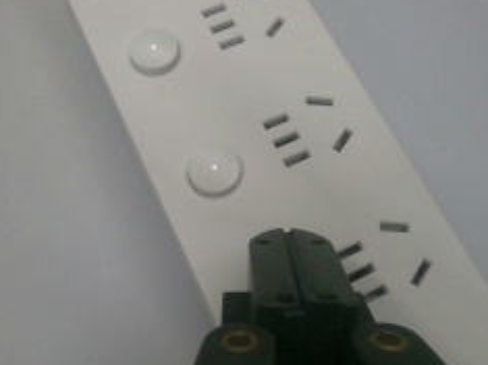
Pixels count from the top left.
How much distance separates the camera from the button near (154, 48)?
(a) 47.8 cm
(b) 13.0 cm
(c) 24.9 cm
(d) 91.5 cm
(b)
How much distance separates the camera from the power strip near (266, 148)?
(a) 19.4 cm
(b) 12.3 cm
(b)
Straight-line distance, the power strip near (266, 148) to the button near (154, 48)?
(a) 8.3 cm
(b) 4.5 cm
(b)
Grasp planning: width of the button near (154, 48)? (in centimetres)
1.4 cm.
